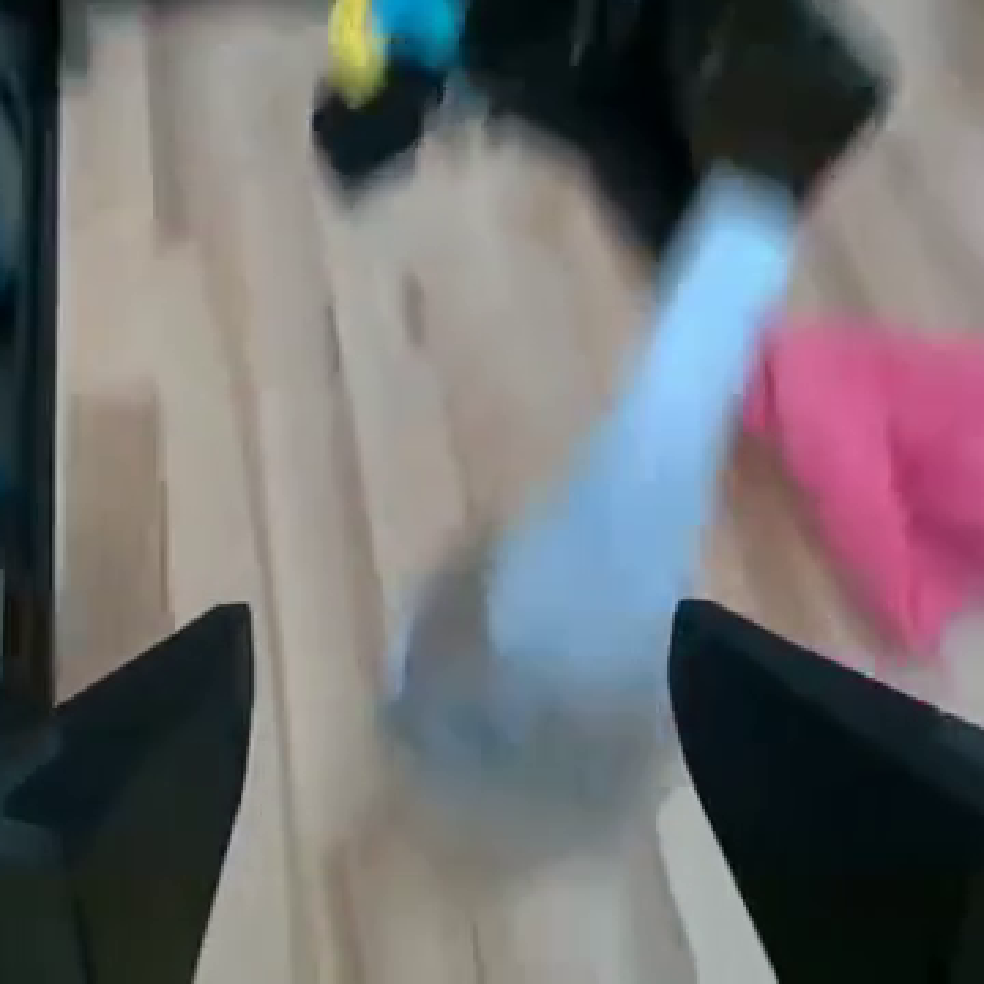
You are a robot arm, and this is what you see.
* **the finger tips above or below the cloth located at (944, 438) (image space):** below
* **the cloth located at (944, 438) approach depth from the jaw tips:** 26 cm
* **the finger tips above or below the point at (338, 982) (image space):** above
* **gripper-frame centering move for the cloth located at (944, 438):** 22 cm right; 5 cm down
